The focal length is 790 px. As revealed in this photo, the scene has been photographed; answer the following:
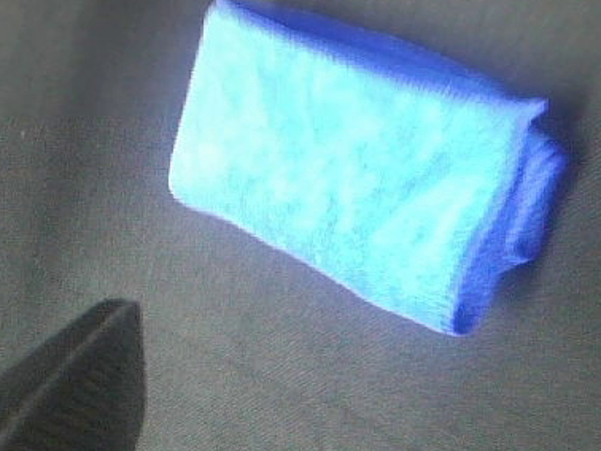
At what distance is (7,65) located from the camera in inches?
19.16

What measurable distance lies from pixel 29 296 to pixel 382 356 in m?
0.23

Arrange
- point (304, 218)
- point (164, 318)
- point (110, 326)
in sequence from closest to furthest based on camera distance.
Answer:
point (110, 326) → point (304, 218) → point (164, 318)

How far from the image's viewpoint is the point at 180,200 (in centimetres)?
42.1

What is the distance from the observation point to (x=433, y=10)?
0.34 m

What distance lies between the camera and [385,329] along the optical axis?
0.36 meters

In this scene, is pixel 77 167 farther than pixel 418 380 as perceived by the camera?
Yes

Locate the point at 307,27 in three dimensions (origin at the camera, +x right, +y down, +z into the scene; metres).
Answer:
(0.003, -0.091, 0.362)

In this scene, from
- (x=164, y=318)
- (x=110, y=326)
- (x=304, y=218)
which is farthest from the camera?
(x=164, y=318)

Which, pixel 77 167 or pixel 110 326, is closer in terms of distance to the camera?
pixel 110 326

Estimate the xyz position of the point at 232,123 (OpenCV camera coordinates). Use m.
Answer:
(-0.030, -0.045, 0.352)

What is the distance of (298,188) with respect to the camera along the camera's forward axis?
1.110 ft

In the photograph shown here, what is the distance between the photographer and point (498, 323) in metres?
0.33

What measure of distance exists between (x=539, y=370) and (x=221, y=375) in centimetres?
16.3

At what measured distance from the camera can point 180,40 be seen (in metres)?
0.41

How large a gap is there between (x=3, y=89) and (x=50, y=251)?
0.10 metres

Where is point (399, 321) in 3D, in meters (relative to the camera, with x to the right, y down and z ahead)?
(0.044, 0.043, 0.358)

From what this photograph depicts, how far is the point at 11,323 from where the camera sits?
0.49m

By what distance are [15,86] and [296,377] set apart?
246 mm

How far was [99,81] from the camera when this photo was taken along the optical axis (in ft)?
1.47

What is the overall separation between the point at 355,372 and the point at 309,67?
142 mm

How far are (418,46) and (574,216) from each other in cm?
10.0
